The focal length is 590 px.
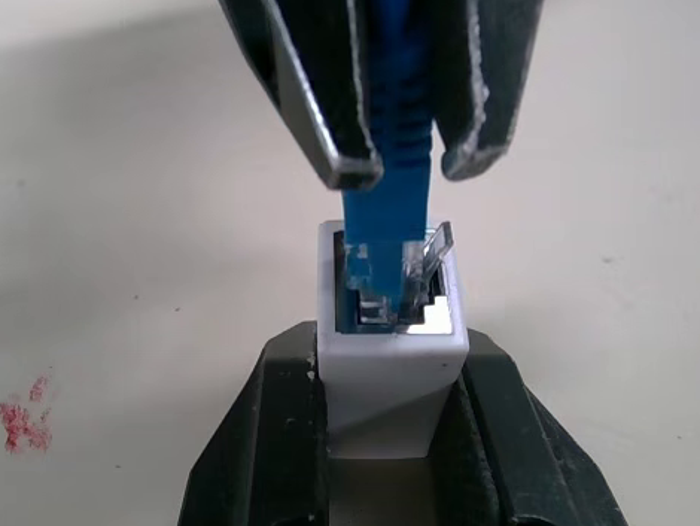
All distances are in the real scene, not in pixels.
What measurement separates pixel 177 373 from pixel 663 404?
0.279 feet

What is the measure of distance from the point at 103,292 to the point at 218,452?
0.192 feet

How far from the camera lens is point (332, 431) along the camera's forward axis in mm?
83

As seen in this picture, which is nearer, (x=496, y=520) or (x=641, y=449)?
(x=496, y=520)

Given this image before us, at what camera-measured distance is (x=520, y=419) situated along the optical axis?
2.76 inches

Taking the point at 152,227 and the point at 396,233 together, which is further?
the point at 152,227

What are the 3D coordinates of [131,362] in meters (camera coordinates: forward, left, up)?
(0.104, 0.040, -0.018)

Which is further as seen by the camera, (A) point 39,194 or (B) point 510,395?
(A) point 39,194

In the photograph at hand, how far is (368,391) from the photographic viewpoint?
7.7 cm

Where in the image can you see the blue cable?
(392,133)

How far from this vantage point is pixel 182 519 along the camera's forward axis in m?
0.060

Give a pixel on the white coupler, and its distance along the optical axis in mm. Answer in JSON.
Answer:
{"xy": [389, 362], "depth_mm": 73}

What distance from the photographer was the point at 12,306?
110mm

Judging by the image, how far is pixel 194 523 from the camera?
0.060 metres

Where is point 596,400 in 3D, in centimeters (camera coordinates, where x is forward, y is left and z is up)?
(10.2, -4.2, -2.4)

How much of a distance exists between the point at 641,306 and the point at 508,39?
77 mm

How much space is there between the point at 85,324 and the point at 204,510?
0.061 meters

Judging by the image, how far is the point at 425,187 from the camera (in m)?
0.064

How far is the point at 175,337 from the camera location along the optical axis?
0.107 metres
